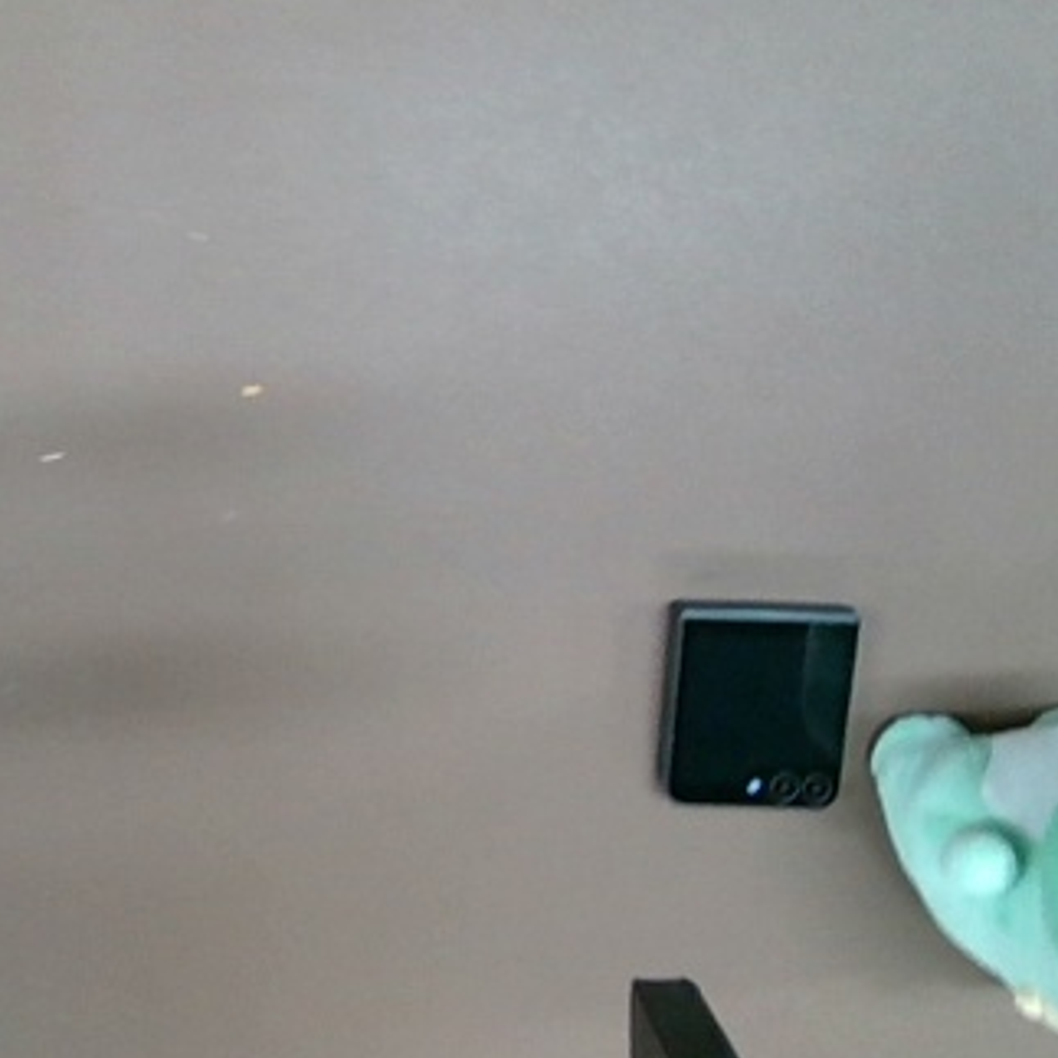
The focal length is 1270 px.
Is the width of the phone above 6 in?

No

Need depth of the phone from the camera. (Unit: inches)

19.8 in

